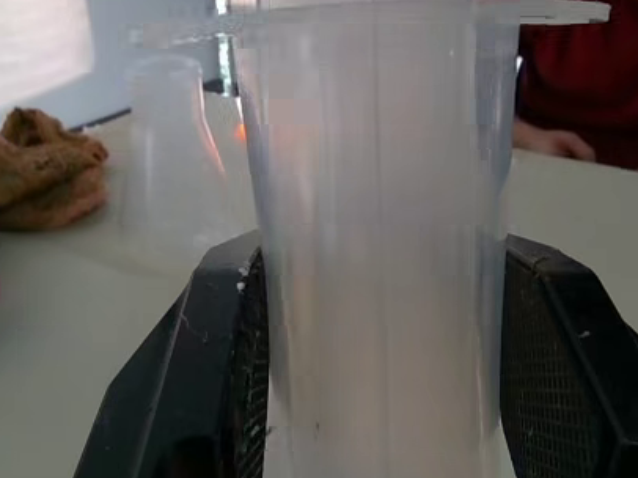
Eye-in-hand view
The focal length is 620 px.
The spot at pixel (341, 164) has a depth from the camera of 3 inches.
The spot at pixel (349, 192) has a depth from the camera of 3 inches.
The spot at pixel (417, 349) has a depth from the camera of 3 inches.
